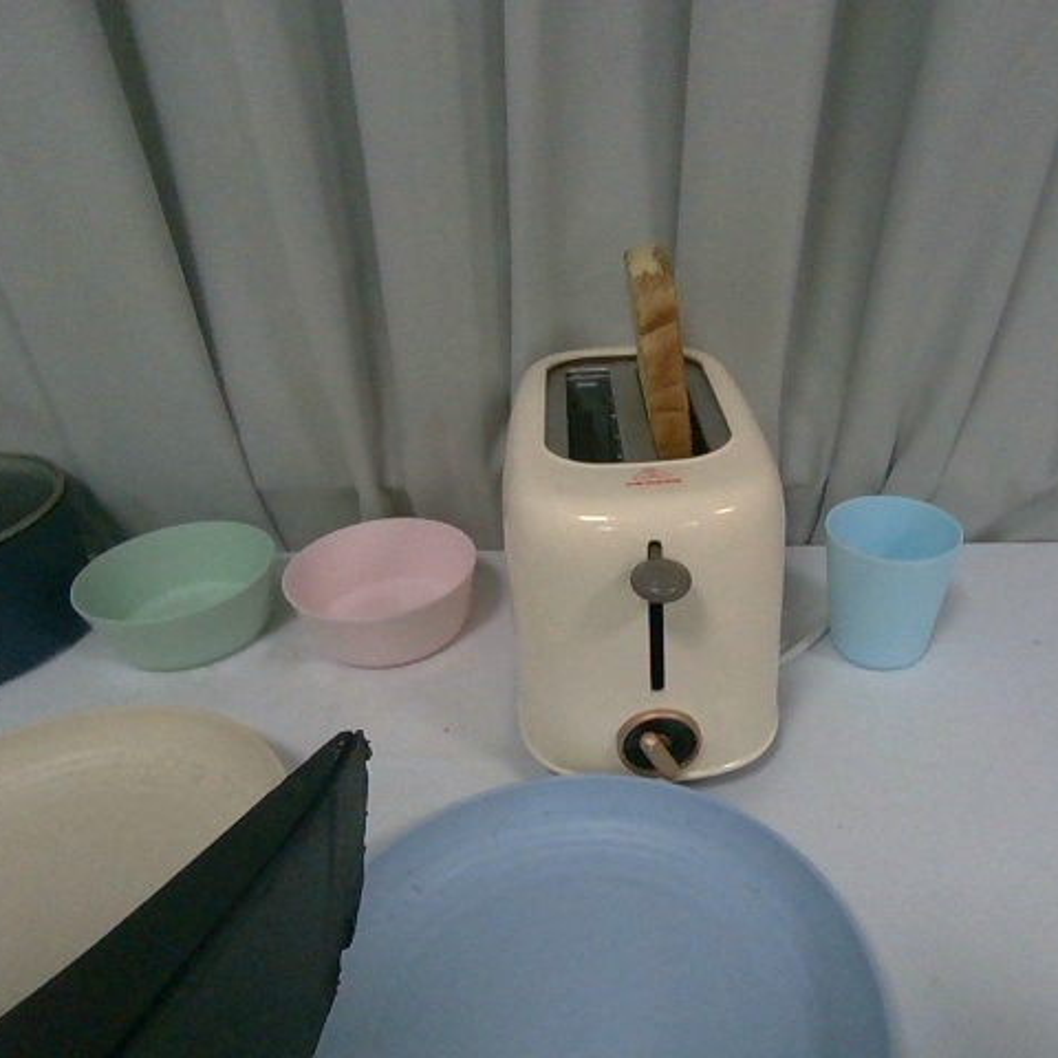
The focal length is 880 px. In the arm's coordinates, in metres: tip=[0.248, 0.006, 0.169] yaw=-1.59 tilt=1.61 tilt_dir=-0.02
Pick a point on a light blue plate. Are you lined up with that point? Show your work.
Light blue plate: pixel (583, 915)
Where the gripper would land, going straight down: below the image
Error right in the image ≈ -0.032 m
Error up in the image ≈ 0.180 m
Image right, in the arm's axes = (cos(yaw), sin(yaw)) = (cos(-1.59), sin(-1.59)) = (-0.019, -1.000)
Image up, in the arm's axes = (-sin(yaw), cos(yaw)) = (1.000, -0.019)
Move = error right * image right + error up * image up = -0.032 * (-0.019, -1.000) + 0.180 * (1.000, -0.019) = (0.181, 0.029) m
New position = tip + move = (0.248, 0.006) + (0.181, 0.029) = (0.429, 0.035) m
Length of the move = sqrt(0.181^2 + 0.029^2) = 0.183 m
Lined up (within 0.02 m)? 0.183 >= 0.02, so no
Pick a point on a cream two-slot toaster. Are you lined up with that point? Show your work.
Cream two-slot toaster: pixel (646, 563)
Where the gripper would land, going straight down: below the image
Error right in the image ≈ -0.002 m
Error up in the image ≈ 0.235 m
Image right, in the arm's axes = (cos(yaw), sin(yaw)) = (cos(-1.59), sin(-1.59)) = (-0.019, -1.000)
Image up, in the arm's axes = (-sin(yaw), cos(yaw)) = (1.000, -0.019)
Move = error right * image right + error up * image up = -0.002 * (-0.019, -1.000) + 0.235 * (1.000, -0.019) = (0.235, -0.002) m
New position = tip + move = (0.248, 0.006) + (0.235, -0.002) = (0.483, 0.004) m
Length of the move = sqrt(0.235^2 + (-0.002)^2) = 0.235 m
Lined up (within 0.02 m)? 0.235 >= 0.02, so no
